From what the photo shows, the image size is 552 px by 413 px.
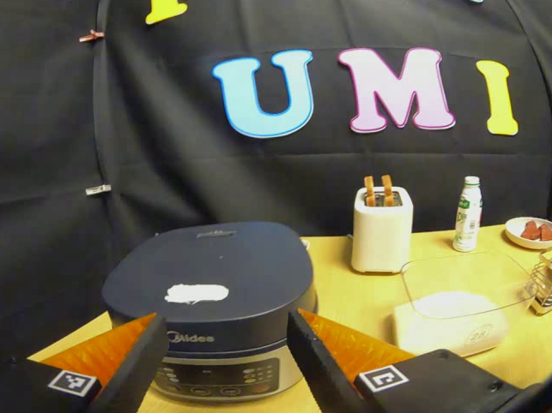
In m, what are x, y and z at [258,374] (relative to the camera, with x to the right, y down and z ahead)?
(-0.007, 0.184, 0.217)

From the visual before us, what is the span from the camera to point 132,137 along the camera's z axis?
0.905 metres

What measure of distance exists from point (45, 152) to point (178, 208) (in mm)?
540

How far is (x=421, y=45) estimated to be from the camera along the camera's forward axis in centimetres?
66.7

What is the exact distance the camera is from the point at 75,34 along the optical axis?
67.4 cm

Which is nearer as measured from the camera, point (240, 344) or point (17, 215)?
point (240, 344)

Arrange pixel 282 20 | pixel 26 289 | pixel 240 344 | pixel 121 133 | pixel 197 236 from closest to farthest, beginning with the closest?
1. pixel 240 344
2. pixel 197 236
3. pixel 26 289
4. pixel 282 20
5. pixel 121 133

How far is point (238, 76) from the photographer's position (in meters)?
0.801

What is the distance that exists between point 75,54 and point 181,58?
0.464 m

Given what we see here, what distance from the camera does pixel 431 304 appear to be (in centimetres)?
38.2

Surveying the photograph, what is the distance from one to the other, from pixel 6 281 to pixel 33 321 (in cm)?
18.6

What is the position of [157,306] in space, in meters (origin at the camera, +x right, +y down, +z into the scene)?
(-0.097, 0.100, 0.204)

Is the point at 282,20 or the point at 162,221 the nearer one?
the point at 282,20

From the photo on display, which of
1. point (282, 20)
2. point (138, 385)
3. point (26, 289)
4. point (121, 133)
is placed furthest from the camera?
point (121, 133)

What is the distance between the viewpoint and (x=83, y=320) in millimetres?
739

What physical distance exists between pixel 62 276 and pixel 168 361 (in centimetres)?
79.9

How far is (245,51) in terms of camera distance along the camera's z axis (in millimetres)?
774

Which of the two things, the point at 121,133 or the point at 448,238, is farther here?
the point at 121,133

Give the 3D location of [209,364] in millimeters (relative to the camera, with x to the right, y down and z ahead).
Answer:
(-51, 162, 202)

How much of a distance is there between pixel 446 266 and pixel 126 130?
45.18 inches

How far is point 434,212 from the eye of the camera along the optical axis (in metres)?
0.825

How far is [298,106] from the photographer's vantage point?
2.656 ft

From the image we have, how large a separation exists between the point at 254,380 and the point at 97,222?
36.39 inches
